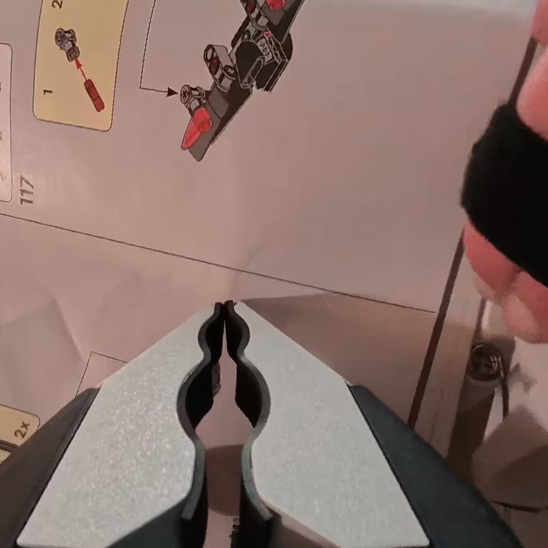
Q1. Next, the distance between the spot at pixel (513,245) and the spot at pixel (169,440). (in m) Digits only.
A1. 0.072

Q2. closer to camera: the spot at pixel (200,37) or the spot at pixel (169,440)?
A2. spot at pixel (169,440)

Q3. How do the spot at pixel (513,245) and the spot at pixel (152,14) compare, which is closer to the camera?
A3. spot at pixel (513,245)

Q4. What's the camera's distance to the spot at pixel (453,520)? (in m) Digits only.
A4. 0.065

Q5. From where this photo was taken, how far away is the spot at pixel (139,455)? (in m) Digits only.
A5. 0.071

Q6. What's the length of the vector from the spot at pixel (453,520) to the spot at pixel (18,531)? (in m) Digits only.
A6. 0.068

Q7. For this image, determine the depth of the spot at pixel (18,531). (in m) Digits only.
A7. 0.055

